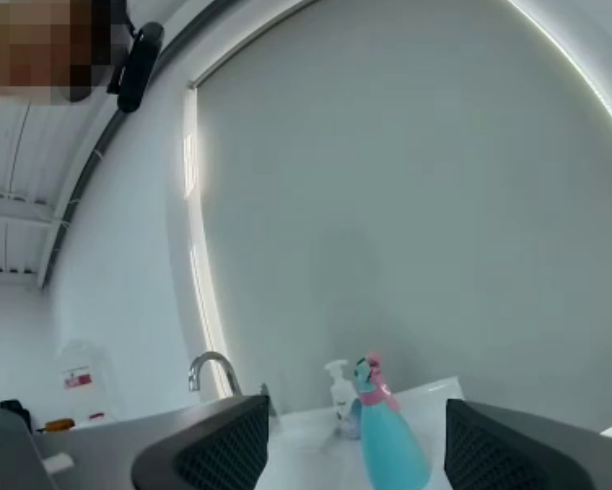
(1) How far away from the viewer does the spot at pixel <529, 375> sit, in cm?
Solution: It's about 38.6 cm away.
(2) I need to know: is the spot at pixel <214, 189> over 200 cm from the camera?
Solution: No.
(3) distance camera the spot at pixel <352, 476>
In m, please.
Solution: Close to 0.278 m.
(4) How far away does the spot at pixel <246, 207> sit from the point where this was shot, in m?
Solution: About 0.945 m from the camera.
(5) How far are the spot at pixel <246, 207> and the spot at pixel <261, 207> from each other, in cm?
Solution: Roughly 7.3 cm in a straight line.
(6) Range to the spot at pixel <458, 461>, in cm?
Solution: About 5.4 cm from the camera.
